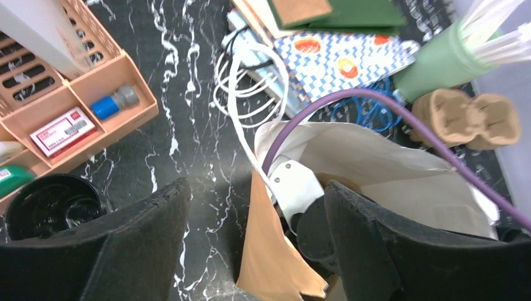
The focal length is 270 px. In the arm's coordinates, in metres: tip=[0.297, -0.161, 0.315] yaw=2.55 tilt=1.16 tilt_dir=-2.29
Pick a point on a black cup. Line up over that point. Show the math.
Black cup: pixel (57, 203)
Where the gripper would land: (206, 211)
Offset right in the picture ≈ -0.190 m
Offset up in the picture ≈ 0.005 m
Picture right, in the arm's axes = (cos(yaw), sin(yaw)) = (cos(2.55), sin(2.55)) = (-0.830, 0.558)
Picture up, in the arm's axes = (-sin(yaw), cos(yaw)) = (-0.558, -0.830)
Move = offset right × picture right + offset up × picture up = -0.190 × (-0.830, 0.558) + 0.005 × (-0.558, -0.830) = (0.155, -0.110) m
Target = tip + move = (0.297, -0.161) + (0.155, -0.110) = (0.452, -0.271) m
Distance to move = √(0.155² + (-0.110)²) = 0.190 m
Lined up before the move (within 0.02 m)? 0.190 ≥ 0.02, so no
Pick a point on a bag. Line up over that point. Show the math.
Bag: pixel (406, 179)
Where the gripper would land: (206, 211)
Offset right in the picture ≈ 0.197 m
Offset up in the picture ≈ 0.029 m
Picture right, in the arm's axes = (cos(yaw), sin(yaw)) = (cos(2.55), sin(2.55)) = (-0.830, 0.558)
Picture up, in the arm's axes = (-sin(yaw), cos(yaw)) = (-0.558, -0.830)
Move = offset right × picture right + offset up × picture up = 0.197 × (-0.830, 0.558) + 0.029 × (-0.558, -0.830) = (-0.180, 0.086) m
Target = tip + move = (0.297, -0.161) + (-0.180, 0.086) = (0.117, -0.075) m
Distance to move = √((-0.180)² + 0.086²) = 0.199 m
Lined up before the move (within 0.02 m)? 0.199 ≥ 0.02, so no
